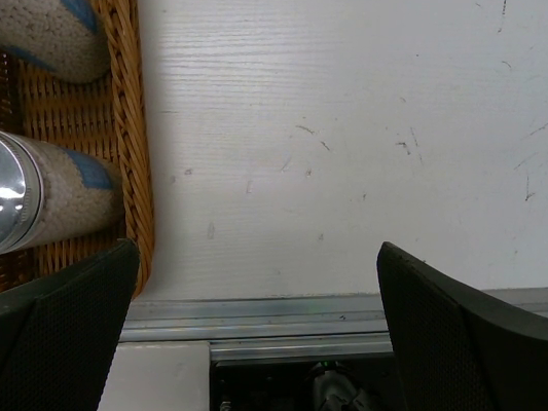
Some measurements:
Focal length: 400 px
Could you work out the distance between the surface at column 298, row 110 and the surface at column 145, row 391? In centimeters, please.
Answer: 26.6 cm
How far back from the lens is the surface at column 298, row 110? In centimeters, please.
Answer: 33.4 cm
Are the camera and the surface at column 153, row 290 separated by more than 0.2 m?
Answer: yes
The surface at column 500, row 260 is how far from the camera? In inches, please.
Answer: 14.0 in
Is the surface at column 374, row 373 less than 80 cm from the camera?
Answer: yes
